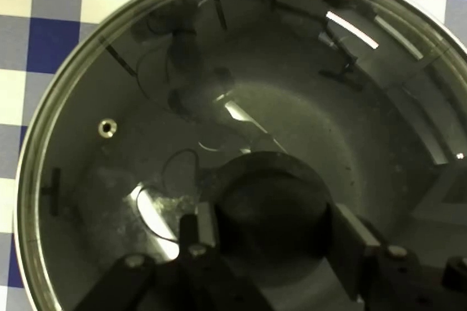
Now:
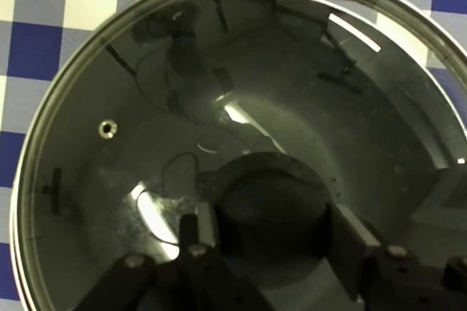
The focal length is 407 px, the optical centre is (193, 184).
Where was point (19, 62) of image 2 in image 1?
[37, 57]
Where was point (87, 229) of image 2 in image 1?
moved
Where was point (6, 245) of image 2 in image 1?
hidden
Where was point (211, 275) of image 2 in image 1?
on the gripper
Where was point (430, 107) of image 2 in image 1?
moved
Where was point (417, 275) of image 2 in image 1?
on the gripper
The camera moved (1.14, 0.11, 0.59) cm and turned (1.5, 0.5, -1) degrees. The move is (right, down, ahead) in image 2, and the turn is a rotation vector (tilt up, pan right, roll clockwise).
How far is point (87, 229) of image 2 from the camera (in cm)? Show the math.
In image 1: it moved, so can't triangulate
Depth ≈ 21.6 cm
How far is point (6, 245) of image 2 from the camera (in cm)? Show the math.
In image 1: hidden, so can't triangulate
Depth ≈ 31.6 cm
